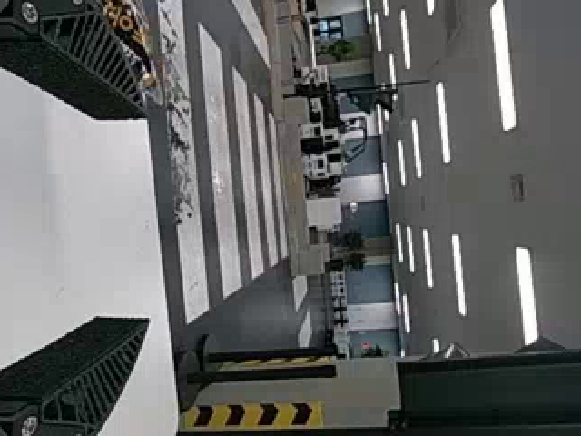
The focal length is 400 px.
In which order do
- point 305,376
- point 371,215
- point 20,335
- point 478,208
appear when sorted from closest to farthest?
point 20,335 < point 305,376 < point 478,208 < point 371,215

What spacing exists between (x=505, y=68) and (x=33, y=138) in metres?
4.34

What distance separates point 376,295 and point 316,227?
5806mm

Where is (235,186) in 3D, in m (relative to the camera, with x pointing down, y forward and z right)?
(-0.303, 3.754, -0.528)

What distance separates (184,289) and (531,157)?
10.323 feet

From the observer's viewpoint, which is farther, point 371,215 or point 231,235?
point 371,215

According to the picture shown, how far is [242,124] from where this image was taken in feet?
13.93

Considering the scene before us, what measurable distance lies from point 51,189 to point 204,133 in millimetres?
2755

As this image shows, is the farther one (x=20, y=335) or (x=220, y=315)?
(x=220, y=315)

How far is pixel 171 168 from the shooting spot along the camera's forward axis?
2414 millimetres

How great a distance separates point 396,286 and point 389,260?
92.5 cm

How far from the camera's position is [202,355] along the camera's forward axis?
8.406 feet

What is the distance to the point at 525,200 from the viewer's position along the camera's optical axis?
3676 mm

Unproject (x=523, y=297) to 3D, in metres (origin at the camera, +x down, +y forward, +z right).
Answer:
(0.763, 3.801, 2.251)

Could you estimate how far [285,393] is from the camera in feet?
8.02

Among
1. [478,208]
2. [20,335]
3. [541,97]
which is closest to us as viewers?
[20,335]

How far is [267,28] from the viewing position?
21.066 feet

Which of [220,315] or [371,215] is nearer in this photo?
[220,315]

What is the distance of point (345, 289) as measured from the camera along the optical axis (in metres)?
14.34

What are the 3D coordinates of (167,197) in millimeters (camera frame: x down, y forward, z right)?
(-123, 2320, -723)

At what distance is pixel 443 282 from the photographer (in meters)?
7.24

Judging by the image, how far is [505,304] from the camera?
4372mm

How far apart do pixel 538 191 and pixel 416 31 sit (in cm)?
526.3
